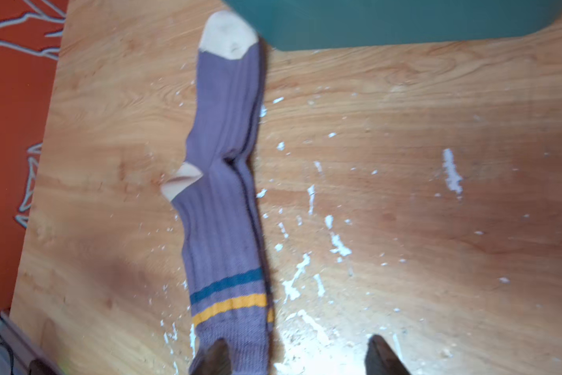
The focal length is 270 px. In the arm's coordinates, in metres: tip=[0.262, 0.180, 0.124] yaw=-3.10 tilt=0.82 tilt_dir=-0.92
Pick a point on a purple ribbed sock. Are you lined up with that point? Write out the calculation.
Purple ribbed sock: at (210, 192)
Where the gripper would land if lowered straight down: (376, 299)
Gap right in the picture ≈ -0.158 m
Gap up in the picture ≈ 0.086 m
Picture right, in the arm's axes = (cos(yaw), sin(yaw)) = (cos(-3.10), sin(-3.10)) = (-0.999, -0.042)
Picture up, in the arm's axes = (-sin(yaw), cos(yaw)) = (0.042, -0.999)
Move = gap right × picture right + gap up × picture up = -0.158 × (-0.999, -0.042) + 0.086 × (0.042, -0.999) = (0.161, -0.079) m
Target = tip + move = (0.262, 0.180) + (0.161, -0.079) = (0.423, 0.101) m
Length of the move = √(0.161² + (-0.079)²) = 0.179 m
Lined up (within 0.02 m)? 0.179 ≥ 0.02, so no
